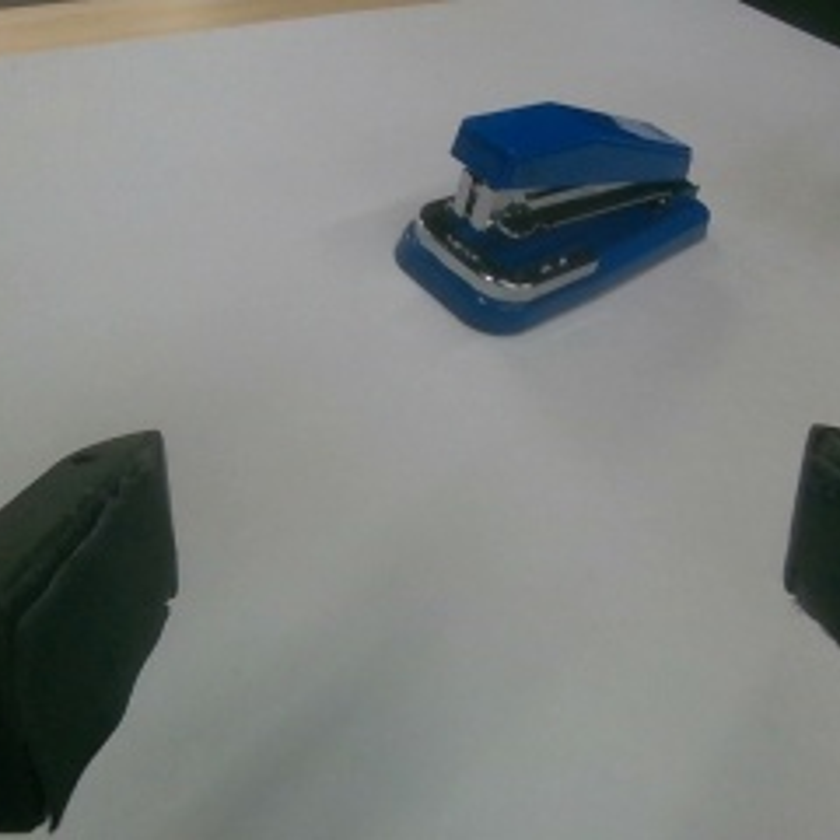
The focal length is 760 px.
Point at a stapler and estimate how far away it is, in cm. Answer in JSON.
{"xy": [572, 208], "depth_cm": 26.0}
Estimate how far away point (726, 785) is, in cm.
16.0
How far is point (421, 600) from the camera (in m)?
0.177
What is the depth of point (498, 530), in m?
0.194
